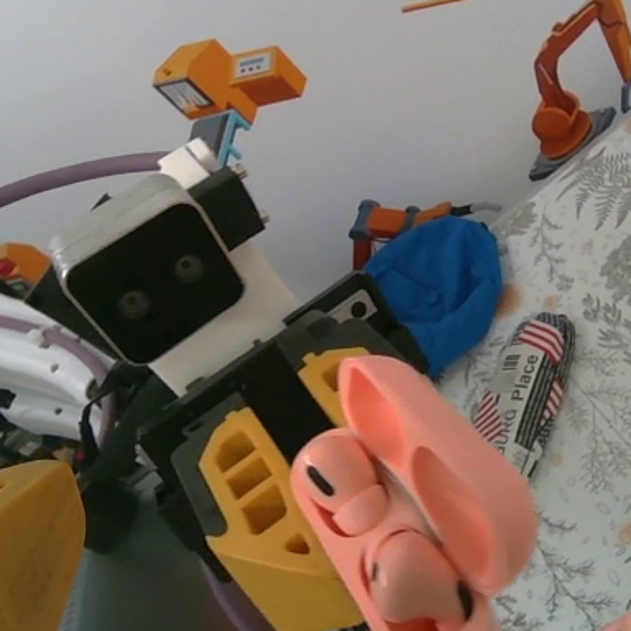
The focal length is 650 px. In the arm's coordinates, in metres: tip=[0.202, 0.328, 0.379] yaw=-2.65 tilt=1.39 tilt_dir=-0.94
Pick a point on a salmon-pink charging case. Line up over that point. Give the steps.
Salmon-pink charging case: at (454, 492)
Where the gripper would land: (487, 570)
Offset right in the picture ≈ -0.001 m
Offset up in the picture ≈ 0.012 m
Picture right, in the arm's axes = (cos(yaw), sin(yaw)) = (cos(-2.65), sin(-2.65)) = (-0.882, -0.472)
Picture up, in the arm's axes = (-sin(yaw), cos(yaw)) = (0.472, -0.882)
Move = offset right × picture right + offset up × picture up = -0.001 × (-0.882, -0.472) + 0.012 × (0.472, -0.882) = (0.007, -0.010) m
New position = tip + move = (0.202, 0.328) + (0.007, -0.010) = (0.209, 0.318) m
Length of the move = √(0.007² + (-0.010)²) = 0.012 m
Lined up before the move (within 0.02 m)? 0.012 < 0.02, so yes
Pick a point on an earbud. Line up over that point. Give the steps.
Earbud: at (336, 467)
Where the gripper would land: (487, 570)
Offset right in the picture ≈ -0.028 m
Offset up in the picture ≈ 0.026 m
Picture right, in the arm's axes = (cos(yaw), sin(yaw)) = (cos(-2.65), sin(-2.65)) = (-0.882, -0.472)
Picture up, in the arm's axes = (-sin(yaw), cos(yaw)) = (0.472, -0.882)
Move = offset right × picture right + offset up × picture up = -0.028 × (-0.882, -0.472) + 0.026 × (0.472, -0.882) = (0.037, -0.010) m
New position = tip + move = (0.202, 0.328) + (0.037, -0.010) = (0.239, 0.318) m
Length of the move = √(0.037² + (-0.010)²) = 0.038 m
Lined up before the move (within 0.02 m)? 0.038 ≥ 0.02, so no
